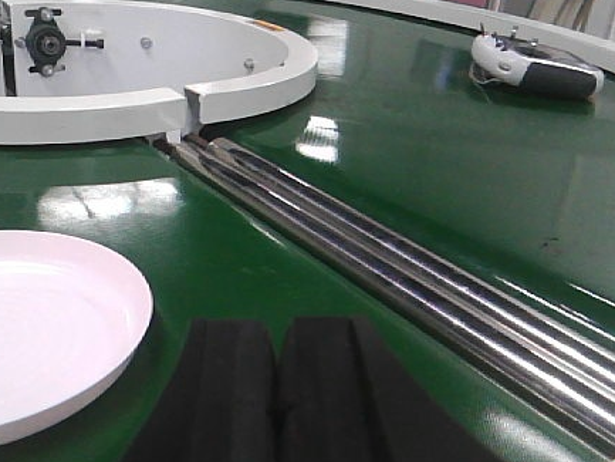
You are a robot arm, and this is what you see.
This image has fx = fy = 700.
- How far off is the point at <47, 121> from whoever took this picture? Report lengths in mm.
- 613 millimetres
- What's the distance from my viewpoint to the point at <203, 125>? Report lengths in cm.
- 71.5 centimetres
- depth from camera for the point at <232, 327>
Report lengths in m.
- 0.112 metres
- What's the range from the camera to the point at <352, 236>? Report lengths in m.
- 0.530 metres
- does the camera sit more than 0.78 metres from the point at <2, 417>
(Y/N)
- N
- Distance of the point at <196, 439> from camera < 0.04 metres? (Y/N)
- N
